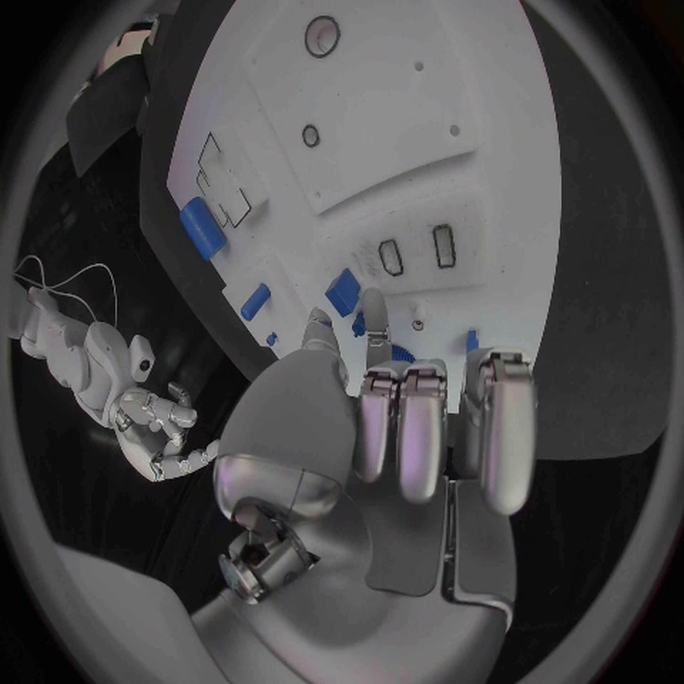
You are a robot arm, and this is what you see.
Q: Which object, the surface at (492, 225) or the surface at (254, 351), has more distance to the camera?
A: The surface at (254, 351) is the farther one.
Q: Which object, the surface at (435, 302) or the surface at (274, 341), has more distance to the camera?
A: The surface at (274, 341) is the farther one.
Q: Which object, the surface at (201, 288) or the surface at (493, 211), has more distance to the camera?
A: The surface at (201, 288) is the farther one.
